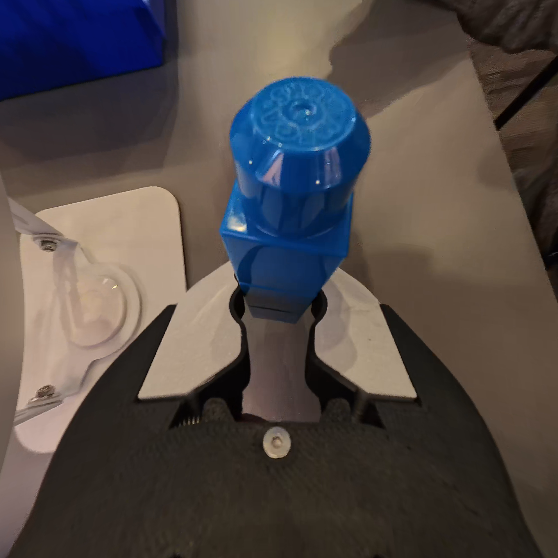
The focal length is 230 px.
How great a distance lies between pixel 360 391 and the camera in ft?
0.20

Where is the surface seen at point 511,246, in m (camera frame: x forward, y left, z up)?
(0.189, -0.188, 0.026)

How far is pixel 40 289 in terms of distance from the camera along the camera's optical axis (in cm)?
22.5

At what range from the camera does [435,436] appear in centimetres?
5.3

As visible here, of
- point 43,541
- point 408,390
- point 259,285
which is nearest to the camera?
point 43,541

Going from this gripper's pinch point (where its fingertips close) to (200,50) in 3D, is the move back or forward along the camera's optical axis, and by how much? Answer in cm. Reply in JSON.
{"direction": "forward", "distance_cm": 11.2}

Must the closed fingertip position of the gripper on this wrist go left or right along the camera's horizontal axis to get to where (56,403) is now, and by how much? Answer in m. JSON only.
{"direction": "left", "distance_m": 0.177}

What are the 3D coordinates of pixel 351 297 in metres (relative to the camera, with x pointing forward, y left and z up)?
(0.096, -0.030, -0.008)

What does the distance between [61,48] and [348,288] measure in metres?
0.35

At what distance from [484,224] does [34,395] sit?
1.366 ft

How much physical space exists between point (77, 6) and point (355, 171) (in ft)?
1.04

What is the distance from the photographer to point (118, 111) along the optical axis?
254 millimetres

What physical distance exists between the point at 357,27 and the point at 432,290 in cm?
27.2

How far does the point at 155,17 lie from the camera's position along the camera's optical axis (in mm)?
220

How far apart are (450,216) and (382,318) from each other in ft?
0.56

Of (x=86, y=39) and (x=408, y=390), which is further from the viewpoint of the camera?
(x=86, y=39)

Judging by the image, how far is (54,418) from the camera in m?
0.20

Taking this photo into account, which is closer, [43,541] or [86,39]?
[43,541]

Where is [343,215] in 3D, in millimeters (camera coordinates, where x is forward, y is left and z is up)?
(56, -15, 15)

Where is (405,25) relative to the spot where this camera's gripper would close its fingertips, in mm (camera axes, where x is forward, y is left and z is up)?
(89, -126, 241)

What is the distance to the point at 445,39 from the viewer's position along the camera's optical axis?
0.739ft

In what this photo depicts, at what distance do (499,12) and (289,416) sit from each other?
0.41m

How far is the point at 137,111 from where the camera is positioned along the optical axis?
0.824ft

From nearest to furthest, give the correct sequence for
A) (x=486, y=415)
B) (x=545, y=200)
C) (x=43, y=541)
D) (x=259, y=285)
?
(x=43, y=541) → (x=259, y=285) → (x=486, y=415) → (x=545, y=200)

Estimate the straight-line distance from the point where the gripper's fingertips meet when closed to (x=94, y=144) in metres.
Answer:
0.26

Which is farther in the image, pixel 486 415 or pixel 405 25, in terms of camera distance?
pixel 405 25

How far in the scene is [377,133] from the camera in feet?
0.71
